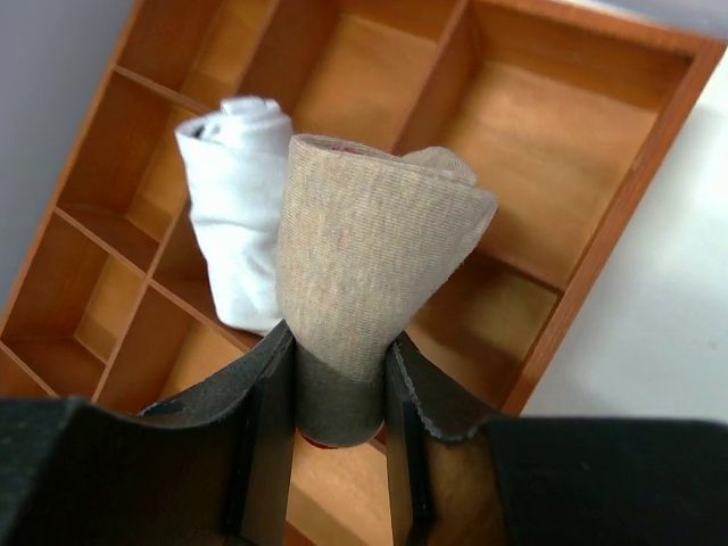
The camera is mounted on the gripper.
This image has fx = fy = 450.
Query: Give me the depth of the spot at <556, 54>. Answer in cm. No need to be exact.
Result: 18
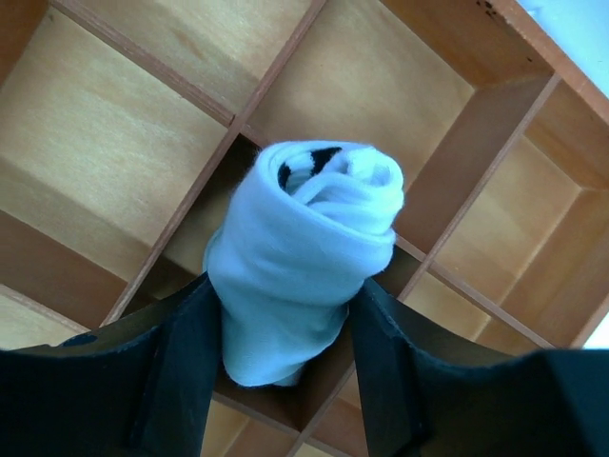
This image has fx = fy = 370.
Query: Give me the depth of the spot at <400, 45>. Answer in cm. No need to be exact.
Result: 16
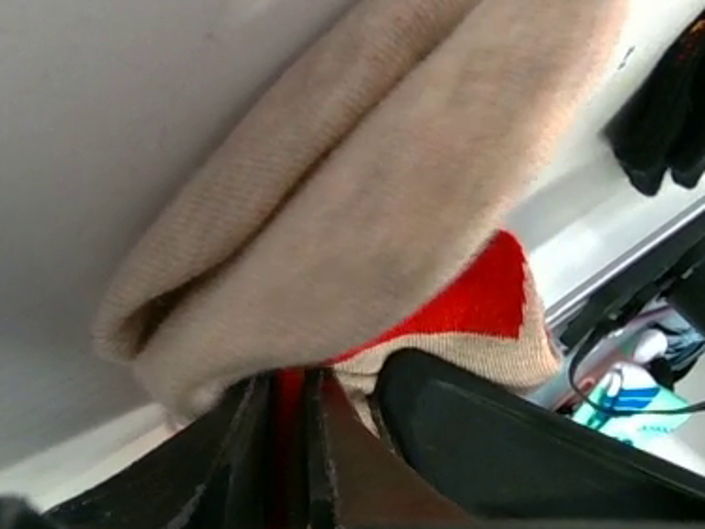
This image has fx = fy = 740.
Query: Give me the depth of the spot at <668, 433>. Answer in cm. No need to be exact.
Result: 83
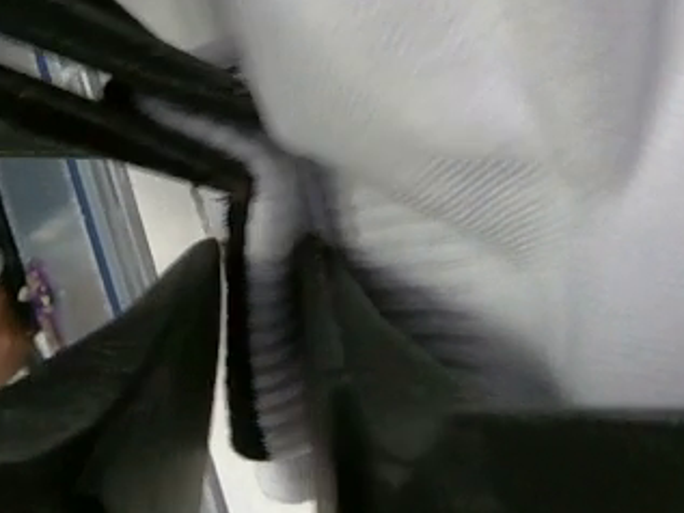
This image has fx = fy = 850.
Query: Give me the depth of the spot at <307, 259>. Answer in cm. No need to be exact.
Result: 13
